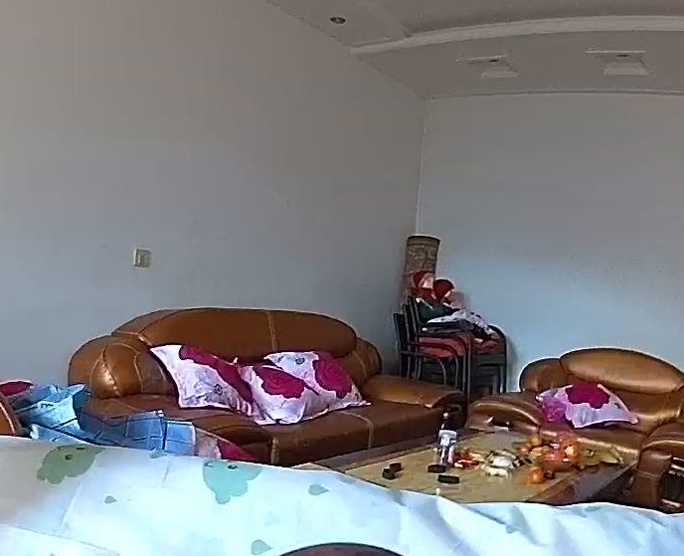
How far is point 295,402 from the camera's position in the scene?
2801 mm

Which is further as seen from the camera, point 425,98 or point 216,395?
point 425,98

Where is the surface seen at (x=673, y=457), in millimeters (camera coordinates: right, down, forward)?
(1780, 866, 2814)

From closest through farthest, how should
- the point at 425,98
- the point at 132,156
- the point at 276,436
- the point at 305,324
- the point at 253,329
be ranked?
1. the point at 276,436
2. the point at 132,156
3. the point at 253,329
4. the point at 305,324
5. the point at 425,98

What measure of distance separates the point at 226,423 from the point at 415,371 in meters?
2.20

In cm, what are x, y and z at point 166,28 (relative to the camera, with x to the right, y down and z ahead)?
(-93.6, -142.1, 309.5)

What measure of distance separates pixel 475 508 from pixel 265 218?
3.40m

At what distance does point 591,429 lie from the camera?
3130 millimetres

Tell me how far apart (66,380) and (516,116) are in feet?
12.44

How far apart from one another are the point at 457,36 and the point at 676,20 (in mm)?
1448

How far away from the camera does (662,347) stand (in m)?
3.84

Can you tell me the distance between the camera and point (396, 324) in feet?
15.12

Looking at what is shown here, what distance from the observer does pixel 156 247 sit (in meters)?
3.10

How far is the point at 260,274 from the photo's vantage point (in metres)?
3.69

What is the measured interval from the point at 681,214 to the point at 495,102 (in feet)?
5.67

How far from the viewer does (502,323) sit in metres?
4.53

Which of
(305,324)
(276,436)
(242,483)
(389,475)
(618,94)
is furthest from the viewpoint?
(618,94)

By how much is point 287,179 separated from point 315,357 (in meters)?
1.23

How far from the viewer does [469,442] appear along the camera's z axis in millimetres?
2206

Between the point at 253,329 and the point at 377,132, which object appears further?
the point at 377,132

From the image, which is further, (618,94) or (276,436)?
(618,94)

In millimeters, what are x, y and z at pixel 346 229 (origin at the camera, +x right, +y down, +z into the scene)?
(32, -346, 4325)

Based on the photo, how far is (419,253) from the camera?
196.99 inches
